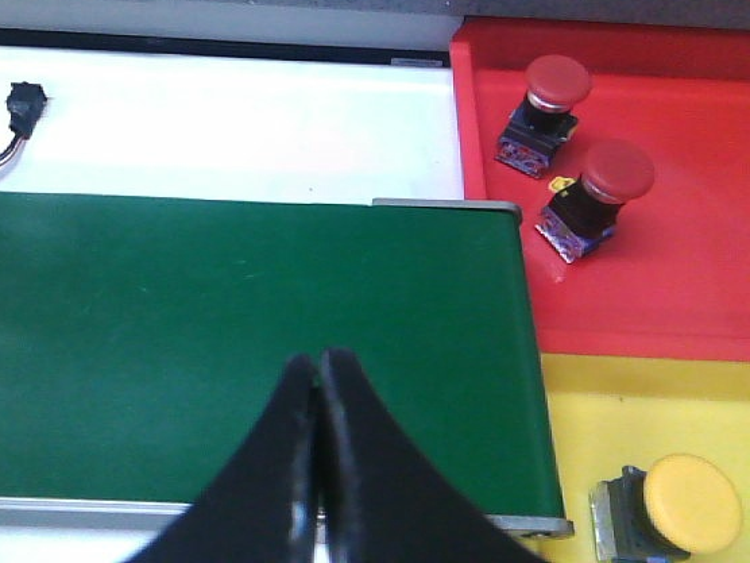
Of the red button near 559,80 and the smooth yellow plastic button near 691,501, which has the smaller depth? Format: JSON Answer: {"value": "smooth yellow plastic button"}
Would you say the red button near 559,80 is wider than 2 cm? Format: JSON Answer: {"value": true}
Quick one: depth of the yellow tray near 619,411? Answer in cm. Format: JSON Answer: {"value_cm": 36.1}
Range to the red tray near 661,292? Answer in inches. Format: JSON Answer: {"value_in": 15.6}
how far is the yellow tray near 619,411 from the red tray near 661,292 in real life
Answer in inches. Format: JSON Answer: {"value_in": 3.2}
